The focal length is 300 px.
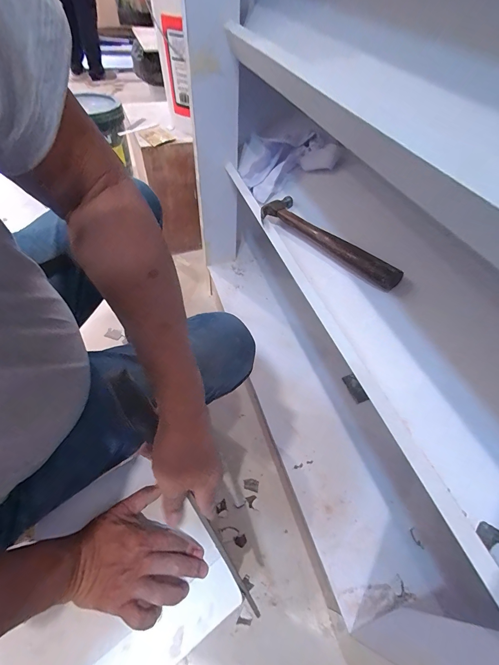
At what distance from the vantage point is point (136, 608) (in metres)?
0.34

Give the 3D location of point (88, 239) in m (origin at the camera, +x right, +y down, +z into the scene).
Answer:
(-0.152, -0.087, 0.280)

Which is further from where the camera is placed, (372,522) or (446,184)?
(372,522)

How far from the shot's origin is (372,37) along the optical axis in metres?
0.36

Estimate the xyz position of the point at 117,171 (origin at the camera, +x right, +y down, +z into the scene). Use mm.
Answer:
(-120, -146, 270)

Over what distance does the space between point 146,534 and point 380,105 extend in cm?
68.2

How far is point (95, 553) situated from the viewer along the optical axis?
36.0cm

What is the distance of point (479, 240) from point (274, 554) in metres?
0.68

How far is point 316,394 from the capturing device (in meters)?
0.76

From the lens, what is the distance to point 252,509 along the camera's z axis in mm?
672

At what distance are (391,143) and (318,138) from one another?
0.46 m

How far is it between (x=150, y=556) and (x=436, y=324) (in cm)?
54.7

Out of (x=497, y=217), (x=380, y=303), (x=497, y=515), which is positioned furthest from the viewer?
(x=380, y=303)

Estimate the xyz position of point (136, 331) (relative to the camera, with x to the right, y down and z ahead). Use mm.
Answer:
(-111, -1, 293)

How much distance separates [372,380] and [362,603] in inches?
16.15

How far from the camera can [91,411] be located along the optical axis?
1.292 feet

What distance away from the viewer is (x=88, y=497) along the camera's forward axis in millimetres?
493

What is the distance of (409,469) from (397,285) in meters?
0.41

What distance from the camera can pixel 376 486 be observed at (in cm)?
61.8

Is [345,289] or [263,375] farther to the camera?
[263,375]

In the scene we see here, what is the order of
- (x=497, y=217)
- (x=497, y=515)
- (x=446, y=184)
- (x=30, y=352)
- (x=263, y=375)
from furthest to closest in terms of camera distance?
1. (x=263, y=375)
2. (x=497, y=515)
3. (x=30, y=352)
4. (x=446, y=184)
5. (x=497, y=217)
